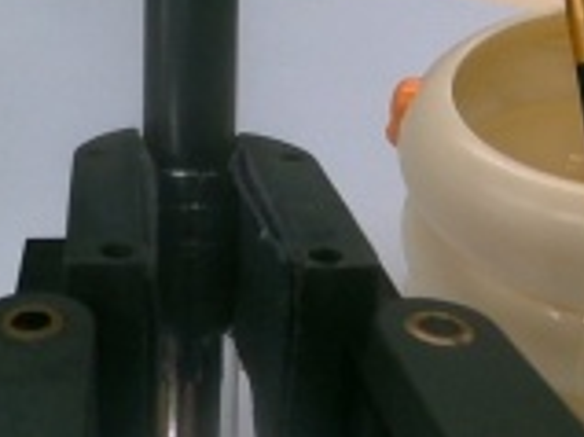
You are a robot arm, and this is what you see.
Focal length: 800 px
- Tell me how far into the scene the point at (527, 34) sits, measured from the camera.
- Depth: 23.9 cm.
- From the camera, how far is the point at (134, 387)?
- The camera is 7.1 cm from the point at (134, 387).
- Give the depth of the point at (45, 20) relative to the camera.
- The point at (45, 20) sits about 48.2 cm away.
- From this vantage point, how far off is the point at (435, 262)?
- Depth: 22.8 cm.
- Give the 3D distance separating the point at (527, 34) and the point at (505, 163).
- They're about 6.0 cm apart.
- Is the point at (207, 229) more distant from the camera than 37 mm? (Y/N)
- Y
